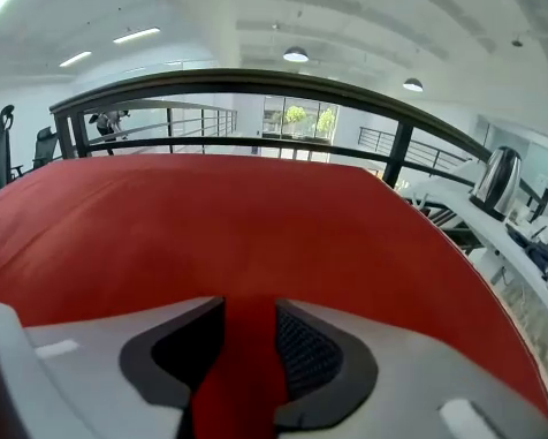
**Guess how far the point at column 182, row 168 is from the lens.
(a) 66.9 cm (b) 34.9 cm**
b

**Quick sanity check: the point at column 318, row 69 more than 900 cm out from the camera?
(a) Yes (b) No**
b

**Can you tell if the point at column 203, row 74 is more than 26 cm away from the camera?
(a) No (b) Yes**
b

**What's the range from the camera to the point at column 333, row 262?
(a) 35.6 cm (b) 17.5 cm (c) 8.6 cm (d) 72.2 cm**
b

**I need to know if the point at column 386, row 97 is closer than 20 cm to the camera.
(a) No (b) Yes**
a

